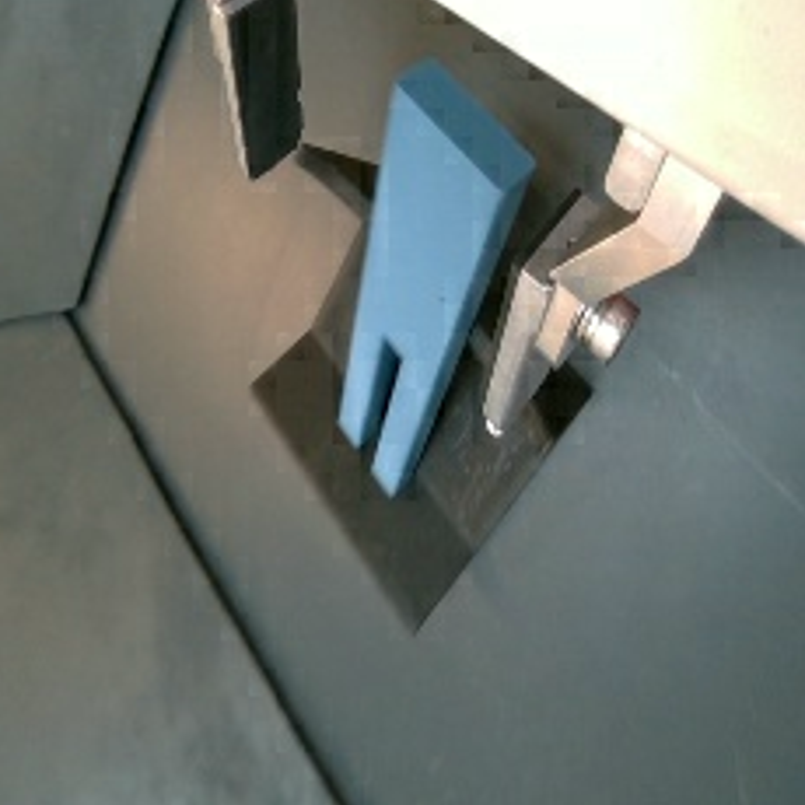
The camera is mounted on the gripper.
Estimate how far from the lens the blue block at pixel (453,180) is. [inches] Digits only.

5.7

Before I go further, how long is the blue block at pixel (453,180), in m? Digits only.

0.135

